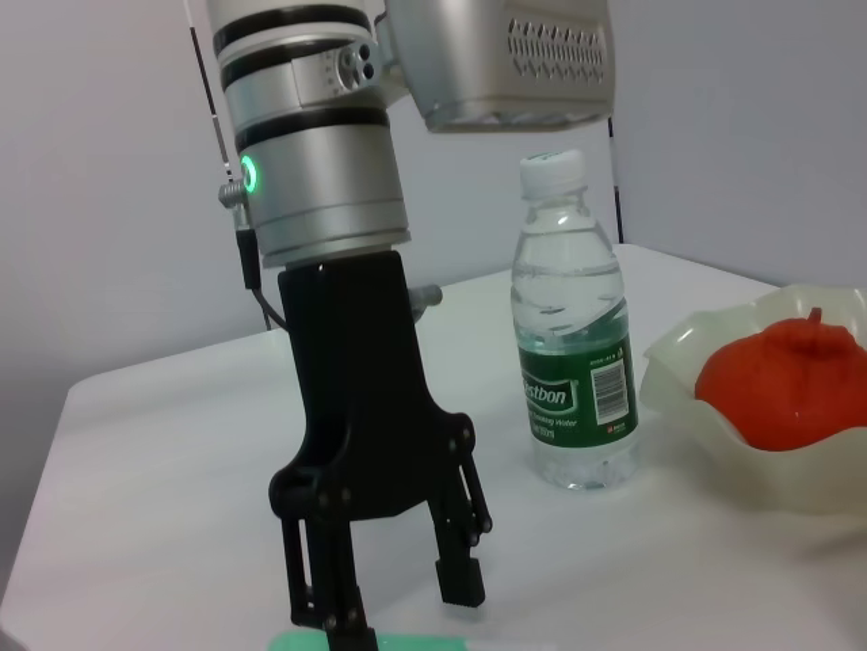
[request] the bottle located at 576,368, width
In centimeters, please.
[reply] 5.8
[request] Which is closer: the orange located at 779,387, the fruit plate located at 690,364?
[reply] orange
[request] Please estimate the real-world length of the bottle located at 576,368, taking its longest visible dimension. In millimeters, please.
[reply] 178
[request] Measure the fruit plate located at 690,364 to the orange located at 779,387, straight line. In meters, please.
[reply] 0.072
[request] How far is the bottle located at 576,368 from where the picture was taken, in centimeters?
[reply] 41.4
